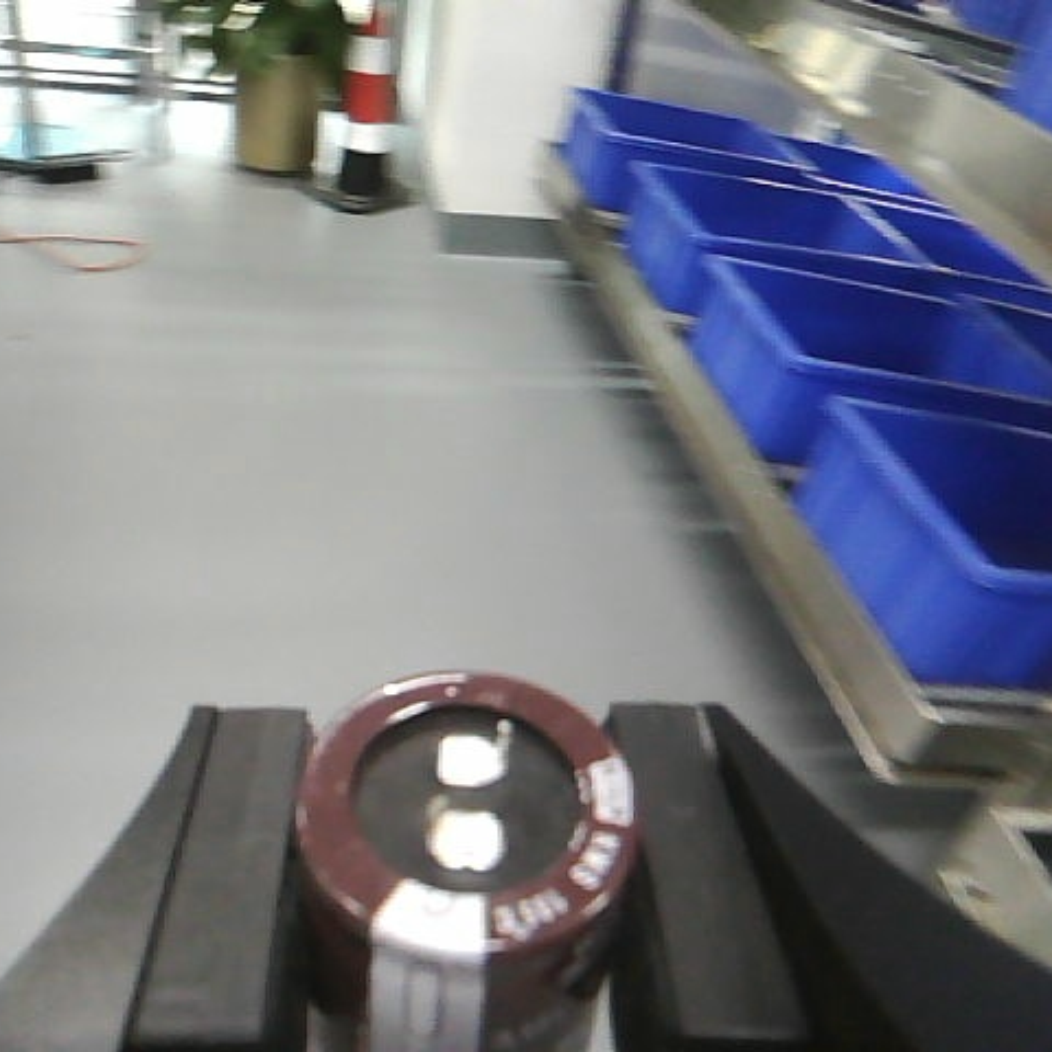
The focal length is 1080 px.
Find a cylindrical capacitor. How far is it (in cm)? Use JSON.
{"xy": [467, 816], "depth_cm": 10.5}
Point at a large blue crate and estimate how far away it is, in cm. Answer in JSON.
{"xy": [785, 351], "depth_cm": 149.5}
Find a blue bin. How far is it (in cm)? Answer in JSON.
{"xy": [917, 538], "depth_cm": 122.3}
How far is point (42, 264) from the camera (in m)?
2.542
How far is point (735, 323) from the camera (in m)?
1.666
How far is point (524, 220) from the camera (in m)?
2.811
